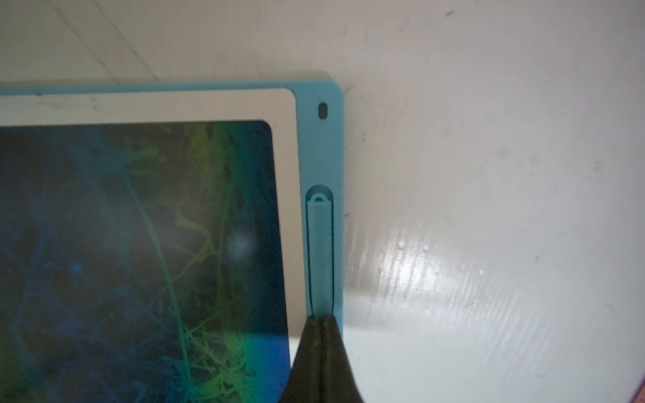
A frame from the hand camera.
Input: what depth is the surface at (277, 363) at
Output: Somewhere near 10.3 cm.
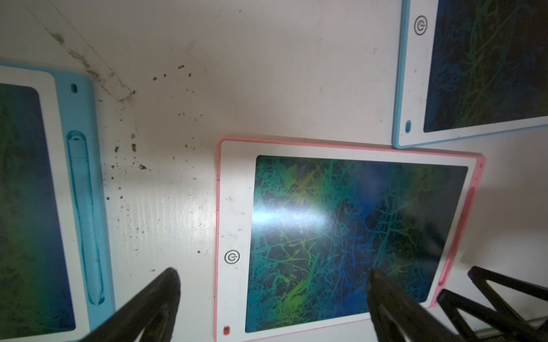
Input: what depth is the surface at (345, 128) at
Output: Somewhere near 16.9 cm.
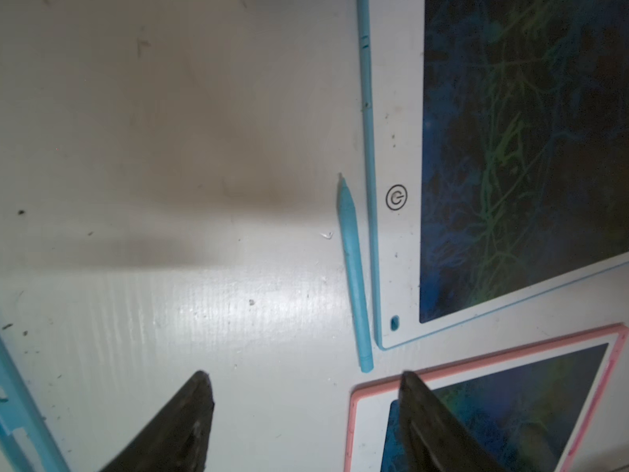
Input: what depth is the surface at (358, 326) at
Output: Somewhere near 16.9 cm.
